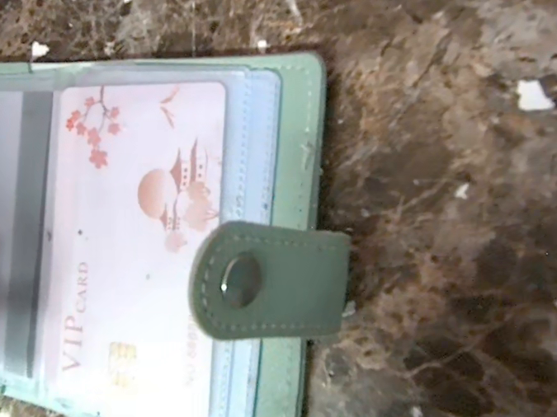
Viewing this photo on a small screen that starts at the top and scrolls down, which of the blossom-printed card at <137, 137> or the strap at <269, 277> comes into view first? Format: JSON Answer: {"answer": "the blossom-printed card"}
Suppose an object were set at the exact midpoint of the strap at <269, 277> and the blossom-printed card at <137, 137>. Would it show up right of the strap at <269, 277> in the image? Format: JSON Answer: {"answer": "no"}
If this photo were printed on thin paper and held up to a light, would the blossom-printed card at <137, 137> look to the left or right of the strap at <269, 277> when seen from the front? Format: JSON Answer: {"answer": "left"}
A curtain is raised over the photo from its bottom edge. Which of the blossom-printed card at <137, 137> or the strap at <269, 277> gets covered first? Format: JSON Answer: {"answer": "the strap"}
